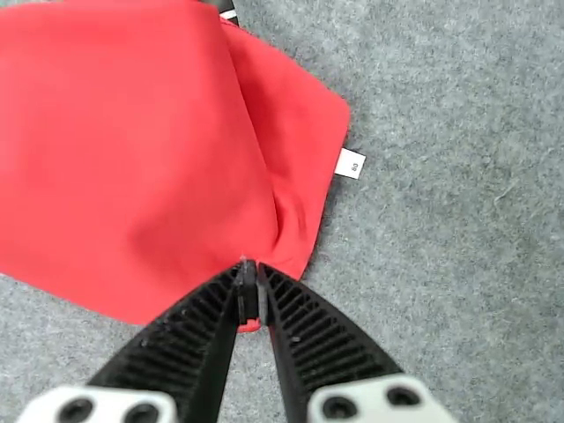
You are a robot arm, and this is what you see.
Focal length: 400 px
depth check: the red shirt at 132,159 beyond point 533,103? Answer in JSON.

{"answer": false}

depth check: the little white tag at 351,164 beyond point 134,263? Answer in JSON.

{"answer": true}

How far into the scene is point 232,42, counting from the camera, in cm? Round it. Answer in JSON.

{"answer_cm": 20}

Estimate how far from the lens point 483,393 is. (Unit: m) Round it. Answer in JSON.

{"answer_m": 0.27}

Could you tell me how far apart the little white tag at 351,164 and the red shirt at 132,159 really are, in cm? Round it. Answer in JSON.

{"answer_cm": 12}

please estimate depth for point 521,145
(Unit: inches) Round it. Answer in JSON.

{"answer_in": 10}

